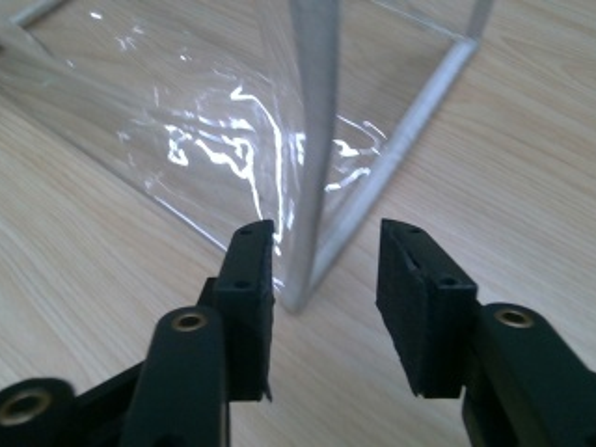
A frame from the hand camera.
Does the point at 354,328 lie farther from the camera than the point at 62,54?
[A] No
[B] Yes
A
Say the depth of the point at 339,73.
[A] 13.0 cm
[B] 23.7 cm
B
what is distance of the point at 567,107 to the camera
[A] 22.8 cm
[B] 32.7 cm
A
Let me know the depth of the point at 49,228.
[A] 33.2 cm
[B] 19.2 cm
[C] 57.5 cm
B
